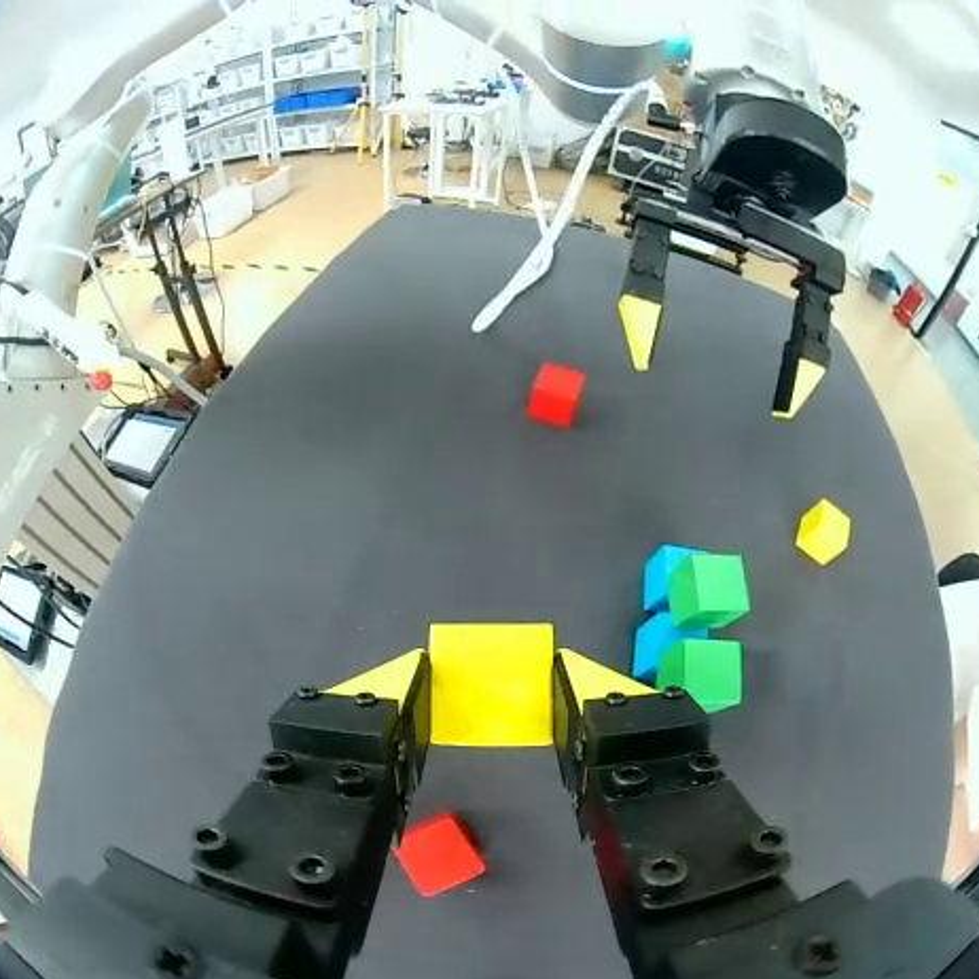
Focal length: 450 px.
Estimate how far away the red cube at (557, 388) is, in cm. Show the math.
Actual size ≈ 4.2 cm
Edges: (546, 422), (565, 366)
Size in the image = √((565 - 546)² + (422 - 366)²) = 59 px
Distance = focal length × actual size / size in the image = 450 × 4.2 / 59 = 32.0 cm
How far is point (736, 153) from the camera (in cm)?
14.4
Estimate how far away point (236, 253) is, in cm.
190.1
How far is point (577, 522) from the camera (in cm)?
27.3
